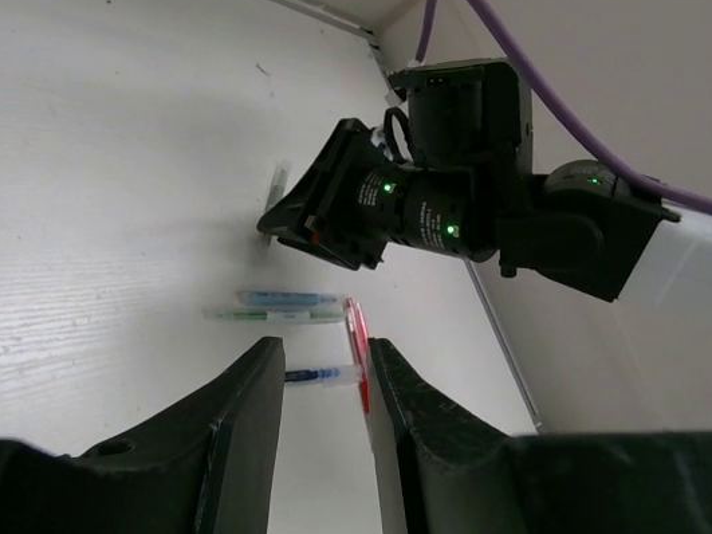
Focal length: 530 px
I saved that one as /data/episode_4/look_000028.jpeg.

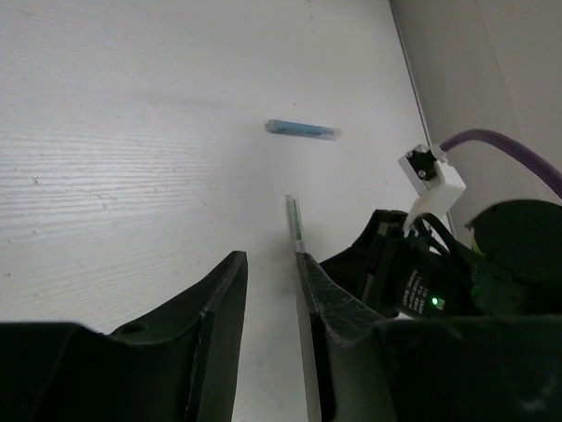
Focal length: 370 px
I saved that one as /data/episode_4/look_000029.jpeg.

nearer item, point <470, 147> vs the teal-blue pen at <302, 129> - The teal-blue pen at <302, 129>
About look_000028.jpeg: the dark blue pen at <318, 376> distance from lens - 17.5 in
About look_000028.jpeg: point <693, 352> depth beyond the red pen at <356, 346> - 5.2 in
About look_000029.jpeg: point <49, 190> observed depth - 9.6 in
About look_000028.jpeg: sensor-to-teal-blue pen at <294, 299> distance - 18.2 in
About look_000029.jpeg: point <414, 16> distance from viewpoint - 28.8 in
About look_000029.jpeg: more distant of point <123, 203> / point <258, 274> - Point <258, 274>
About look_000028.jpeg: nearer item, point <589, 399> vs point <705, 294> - Point <705, 294>
